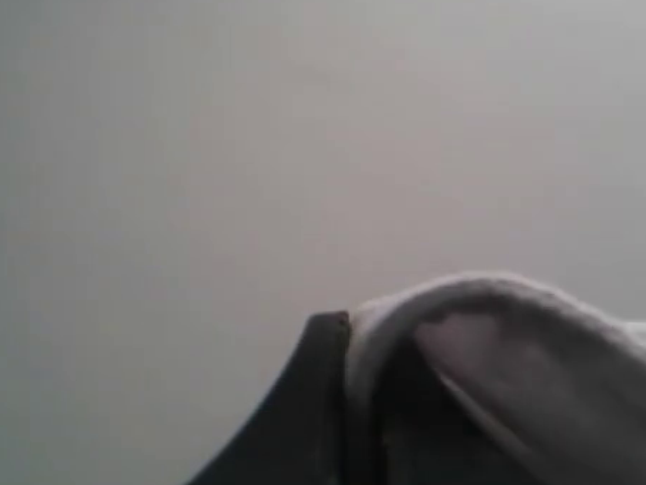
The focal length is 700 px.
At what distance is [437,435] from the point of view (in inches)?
3.15

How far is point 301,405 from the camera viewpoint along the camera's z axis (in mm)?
88

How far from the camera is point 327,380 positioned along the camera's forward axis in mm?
94

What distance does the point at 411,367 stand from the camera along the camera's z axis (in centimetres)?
9.6

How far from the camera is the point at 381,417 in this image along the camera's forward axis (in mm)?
87

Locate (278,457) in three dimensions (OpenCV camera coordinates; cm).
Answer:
(-0.5, 2.3, 7.7)

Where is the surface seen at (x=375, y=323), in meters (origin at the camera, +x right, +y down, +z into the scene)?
(0.008, 0.012, 0.109)

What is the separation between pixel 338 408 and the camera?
0.301 ft

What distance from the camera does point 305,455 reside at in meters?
0.08

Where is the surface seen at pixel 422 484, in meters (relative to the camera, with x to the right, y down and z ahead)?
(0.010, 0.023, 0.071)

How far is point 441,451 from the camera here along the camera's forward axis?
0.253 feet

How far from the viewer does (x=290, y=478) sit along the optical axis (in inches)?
2.87
